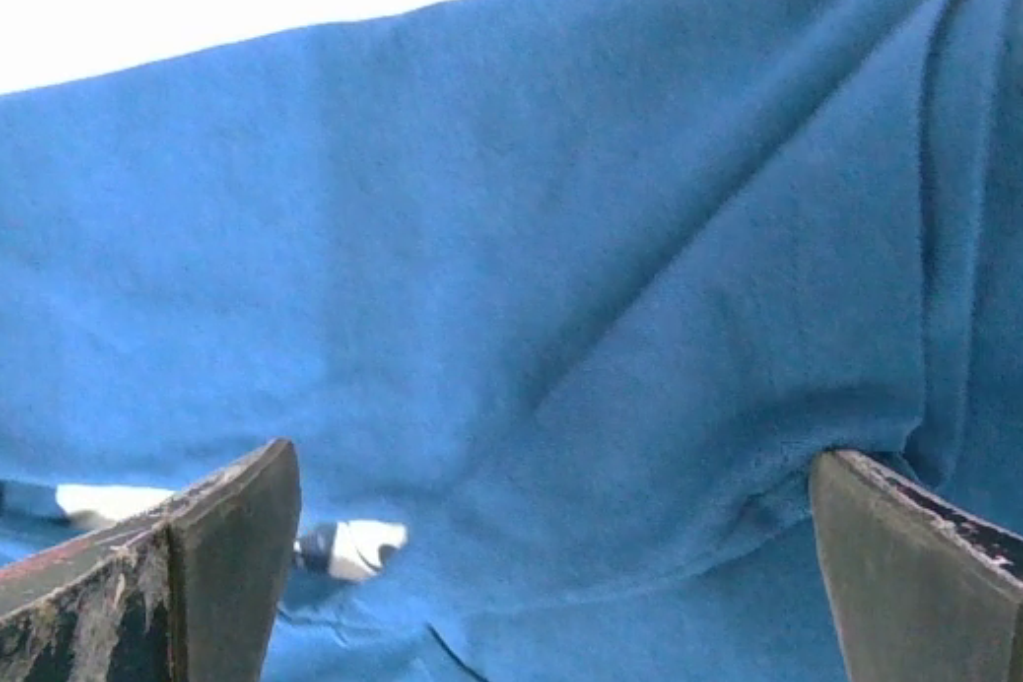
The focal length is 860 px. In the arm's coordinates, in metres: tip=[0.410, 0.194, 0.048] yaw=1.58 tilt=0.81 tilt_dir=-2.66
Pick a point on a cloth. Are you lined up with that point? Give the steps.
Cloth: at (927, 192)
Going straight down, the gripper lands at: (595, 439)
Gap right in the image ≈ 0.056 m
Gap up in the image ≈ 0.047 m
Image right, in the arm's axes = (cos(yaw), sin(yaw)) = (cos(1.58), sin(1.58)) = (-0.009, 1.000)
Image up, in the arm's axes = (-sin(yaw), cos(yaw)) = (-1.000, -0.009)
Move = gap right × image right + gap up × image up = 0.056 × (-0.009, 1.000) + 0.047 × (-1.000, -0.009) = (-0.048, 0.056) m
Goal = tip + move = (0.410, 0.194) + (-0.048, 0.056) = (0.362, 0.250) m
Distance to move = √((-0.048)² + 0.056²) = 0.074 m
Lined up (within 0.02 m)? 0.074 ≥ 0.02, so no
